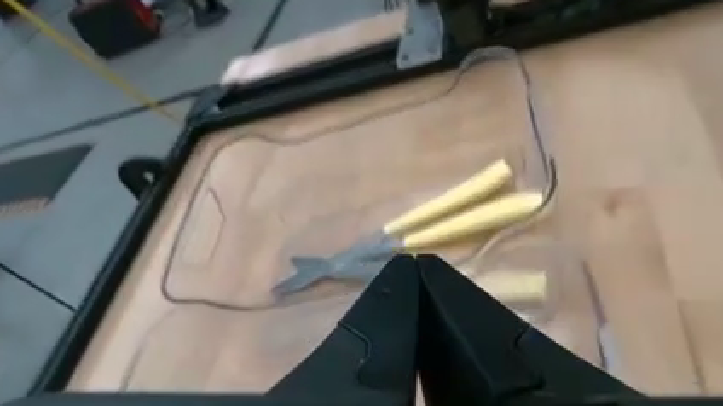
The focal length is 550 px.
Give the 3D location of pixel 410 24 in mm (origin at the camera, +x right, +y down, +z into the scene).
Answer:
(55, -202, 620)

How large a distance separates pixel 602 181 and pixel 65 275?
2424 millimetres

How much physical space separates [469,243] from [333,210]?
14.5 centimetres

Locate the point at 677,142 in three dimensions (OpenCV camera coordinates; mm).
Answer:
(226, -43, 389)

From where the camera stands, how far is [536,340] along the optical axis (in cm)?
7.0

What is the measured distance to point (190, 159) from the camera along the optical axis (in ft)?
2.279

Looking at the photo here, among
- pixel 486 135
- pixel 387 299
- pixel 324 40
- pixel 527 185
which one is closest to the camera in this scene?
pixel 387 299

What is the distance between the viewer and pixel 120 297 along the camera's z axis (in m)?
0.553

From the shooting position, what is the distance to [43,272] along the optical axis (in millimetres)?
2429

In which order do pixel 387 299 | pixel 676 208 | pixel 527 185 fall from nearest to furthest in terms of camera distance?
pixel 387 299, pixel 676 208, pixel 527 185

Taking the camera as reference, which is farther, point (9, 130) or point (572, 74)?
point (9, 130)

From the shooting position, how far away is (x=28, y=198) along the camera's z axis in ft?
9.750

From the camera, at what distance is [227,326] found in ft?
1.504

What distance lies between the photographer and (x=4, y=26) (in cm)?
568.5

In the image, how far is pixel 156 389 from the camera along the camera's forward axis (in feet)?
1.506

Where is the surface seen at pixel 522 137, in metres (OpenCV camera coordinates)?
(0.136, -0.056, 0.463)

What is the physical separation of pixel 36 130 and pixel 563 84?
12.721ft

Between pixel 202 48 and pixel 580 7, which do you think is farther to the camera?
pixel 202 48

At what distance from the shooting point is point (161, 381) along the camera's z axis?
1.464ft

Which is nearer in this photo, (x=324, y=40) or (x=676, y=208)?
(x=676, y=208)

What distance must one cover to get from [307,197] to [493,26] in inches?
10.01

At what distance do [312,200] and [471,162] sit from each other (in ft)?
0.510

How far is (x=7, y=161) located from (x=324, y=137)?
367.9cm
